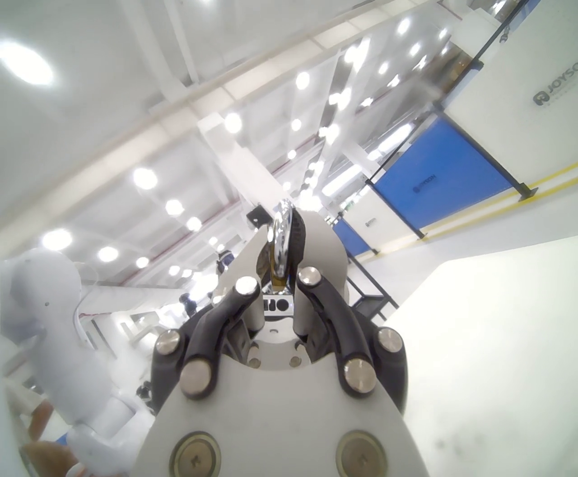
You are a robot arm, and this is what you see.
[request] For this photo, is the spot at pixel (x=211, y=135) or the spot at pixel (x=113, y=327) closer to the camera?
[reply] The spot at pixel (x=211, y=135).
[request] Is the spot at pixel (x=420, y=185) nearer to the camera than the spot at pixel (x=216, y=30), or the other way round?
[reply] The spot at pixel (x=216, y=30).
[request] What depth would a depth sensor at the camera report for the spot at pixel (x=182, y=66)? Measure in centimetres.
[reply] 229 cm.
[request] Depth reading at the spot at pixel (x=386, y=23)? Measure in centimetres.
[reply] 281 cm.
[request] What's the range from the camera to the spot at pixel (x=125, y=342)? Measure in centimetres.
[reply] 444 cm.
